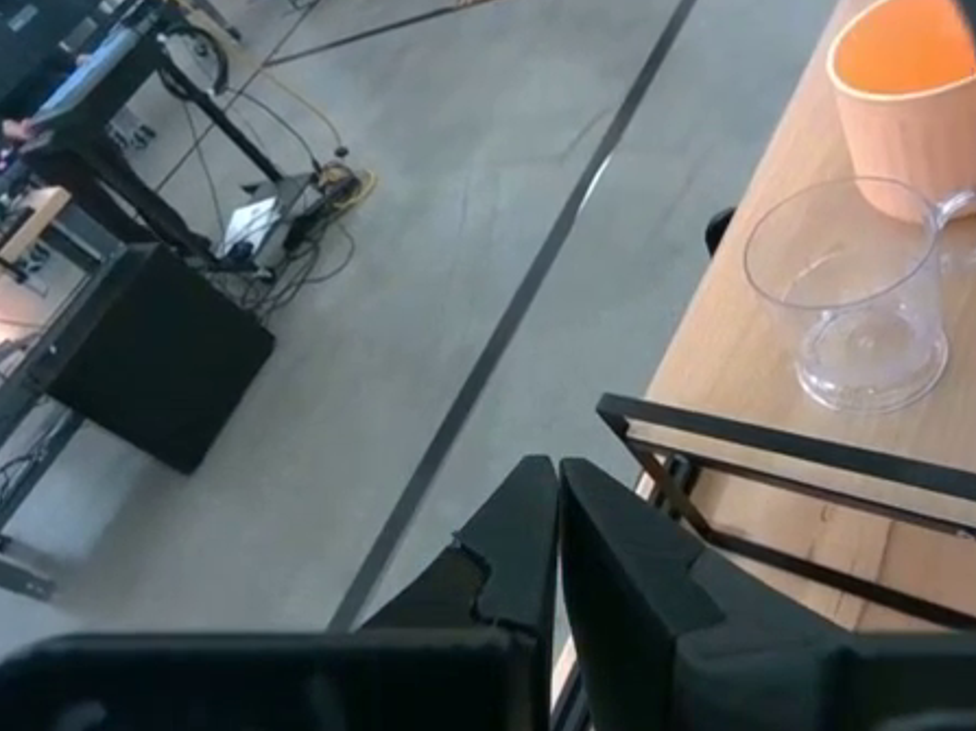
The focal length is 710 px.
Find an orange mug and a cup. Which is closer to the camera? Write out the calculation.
Orange mug: pixel (948, 92), depth ≈ 28.7 cm
Cup: pixel (846, 267), depth ≈ 37.8 cm
Depths: 28.7 < 37.8
Closer: orange mug
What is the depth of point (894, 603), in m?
0.405
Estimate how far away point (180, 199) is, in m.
3.766
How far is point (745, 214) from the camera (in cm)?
43.7
